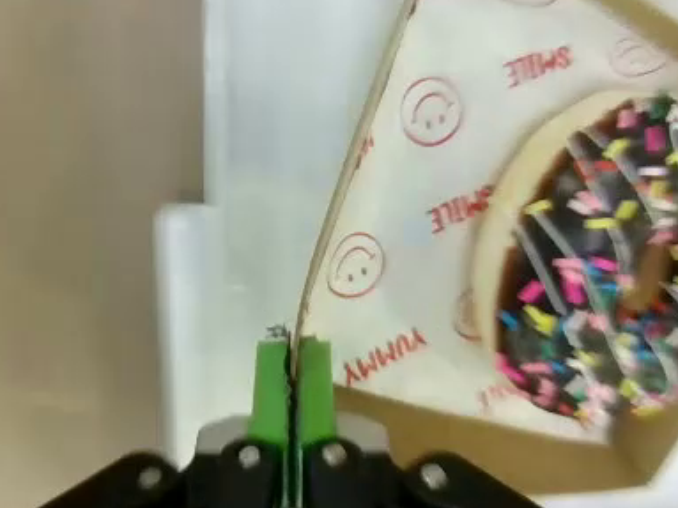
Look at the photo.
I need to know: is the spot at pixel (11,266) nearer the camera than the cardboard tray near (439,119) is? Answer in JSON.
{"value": false}
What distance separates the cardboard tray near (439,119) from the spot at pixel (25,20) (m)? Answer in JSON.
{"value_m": 0.141}
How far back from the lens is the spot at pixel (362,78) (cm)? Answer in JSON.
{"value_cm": 20.2}
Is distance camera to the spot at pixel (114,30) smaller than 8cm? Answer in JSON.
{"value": false}
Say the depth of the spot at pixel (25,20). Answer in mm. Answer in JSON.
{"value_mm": 188}
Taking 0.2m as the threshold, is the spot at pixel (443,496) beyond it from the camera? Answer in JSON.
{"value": false}
